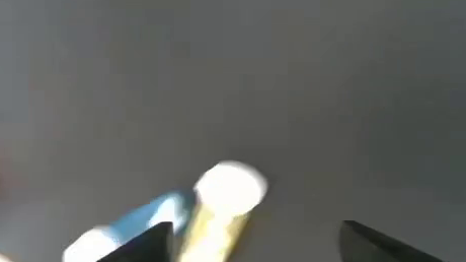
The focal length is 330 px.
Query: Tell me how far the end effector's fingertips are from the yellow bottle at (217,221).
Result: 4.9 centimeters
